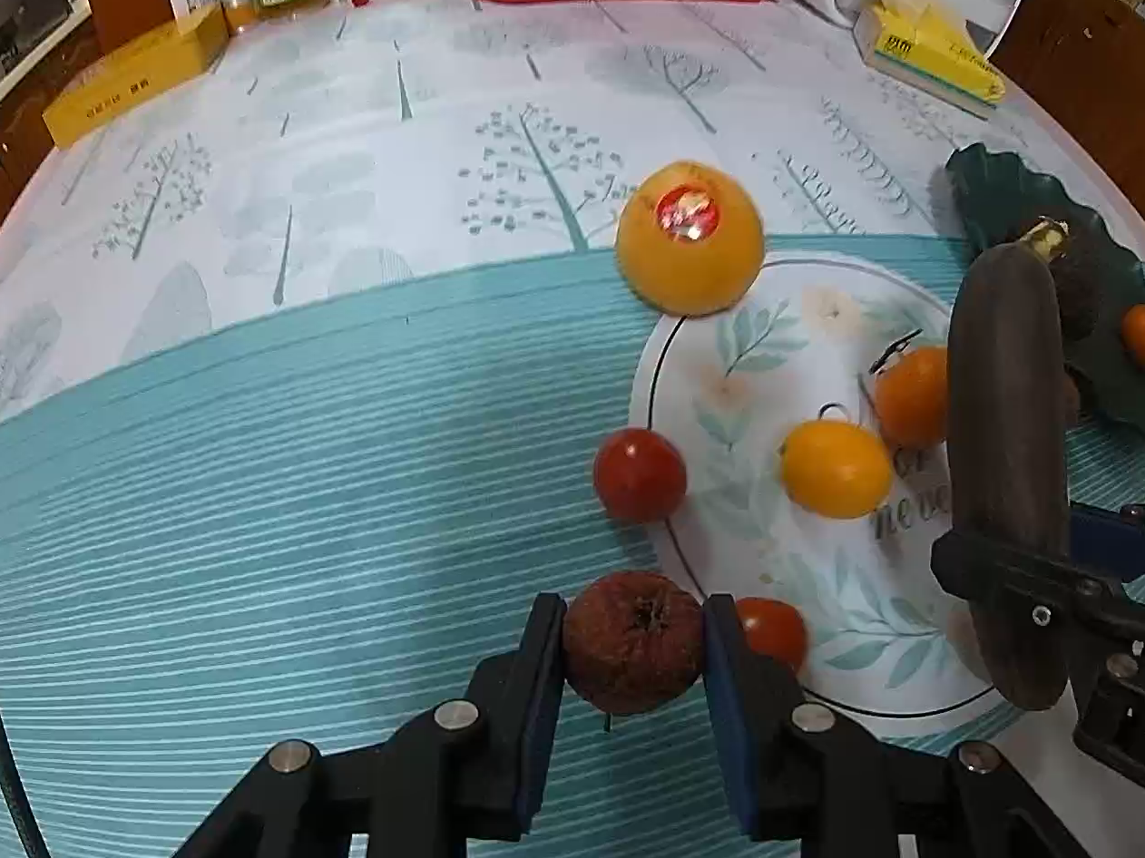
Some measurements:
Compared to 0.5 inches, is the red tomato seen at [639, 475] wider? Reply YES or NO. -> YES
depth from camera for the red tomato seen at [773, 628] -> 5.5 inches
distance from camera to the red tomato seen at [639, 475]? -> 6.0 inches
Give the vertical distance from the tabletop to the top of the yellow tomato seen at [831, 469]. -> 1.1 inches
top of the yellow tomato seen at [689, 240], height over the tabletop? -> 2.0 inches
